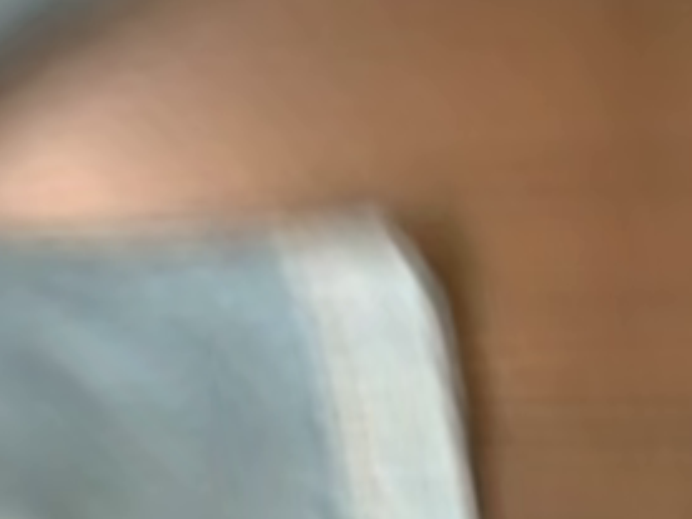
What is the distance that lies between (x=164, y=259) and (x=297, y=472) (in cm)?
7.3

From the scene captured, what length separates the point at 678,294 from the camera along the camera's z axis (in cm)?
19.8

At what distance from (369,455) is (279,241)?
0.211 feet

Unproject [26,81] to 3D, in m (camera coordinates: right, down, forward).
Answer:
(-0.098, -0.054, 0.253)

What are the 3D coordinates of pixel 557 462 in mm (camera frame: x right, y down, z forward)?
(55, 53, 207)

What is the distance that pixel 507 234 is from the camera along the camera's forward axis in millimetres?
210

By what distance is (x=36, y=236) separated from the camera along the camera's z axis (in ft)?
0.832

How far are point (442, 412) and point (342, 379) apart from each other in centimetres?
2.9

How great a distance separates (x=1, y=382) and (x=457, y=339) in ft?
0.483

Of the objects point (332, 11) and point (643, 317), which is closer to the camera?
point (643, 317)

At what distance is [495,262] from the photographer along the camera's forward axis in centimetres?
21.1

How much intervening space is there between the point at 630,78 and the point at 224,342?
0.130m

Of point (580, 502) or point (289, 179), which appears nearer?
point (580, 502)

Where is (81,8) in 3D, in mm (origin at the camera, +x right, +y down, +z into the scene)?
(-79, -74, 247)

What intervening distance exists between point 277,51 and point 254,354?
0.085 meters

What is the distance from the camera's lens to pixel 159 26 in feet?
0.784

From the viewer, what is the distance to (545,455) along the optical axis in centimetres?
20.8

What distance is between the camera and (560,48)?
0.205m

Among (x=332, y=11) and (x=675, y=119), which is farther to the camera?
(x=332, y=11)

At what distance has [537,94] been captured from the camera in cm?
20.7

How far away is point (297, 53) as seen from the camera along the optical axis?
0.226 meters
